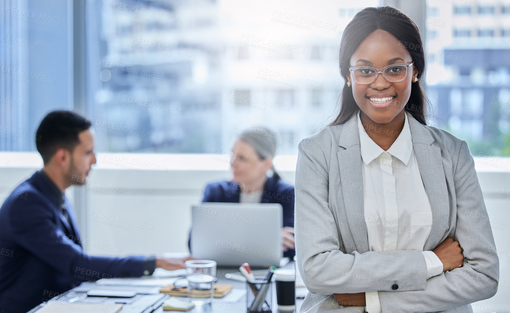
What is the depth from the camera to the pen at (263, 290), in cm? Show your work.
Opposite edges: (276, 267), (253, 312)
True span across the line of sight: about 11.4 cm
Span in the image = sqrt((276 - 253)^2 + (312 - 267)^2) = 51 px
Focal length: about 1110 px
Distance from the camera = focal length * true span / span in the image = 1110 * 11.4 / 51 = 248.1 cm
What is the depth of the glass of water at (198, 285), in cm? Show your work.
Opposite edges: (200, 259), (200, 305)
True span across the line of sight: about 10.4 cm
Span in the image = 305 - 259 = 46 px
Distance from the camera = focal length * true span / span in the image = 1110 * 10.4 / 46 = 251.0 cm
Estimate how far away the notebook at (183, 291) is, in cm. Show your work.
Opposite edges: (159, 290), (230, 290)
True span across the line of sight: about 16.8 cm
Span in the image = 230 - 159 = 71 px
Distance from the camera = focal length * true span / span in the image = 1110 * 16.8 / 71 = 262.6 cm
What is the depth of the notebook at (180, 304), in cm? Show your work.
Opposite edges: (163, 303), (194, 305)
True span across the line of sight: about 7.0 cm
Span in the image = sqrt((194 - 163)^2 + (305 - 303)^2) = 31 px
Distance from the camera = focal length * true span / span in the image = 1110 * 7.0 / 31 = 250.6 cm
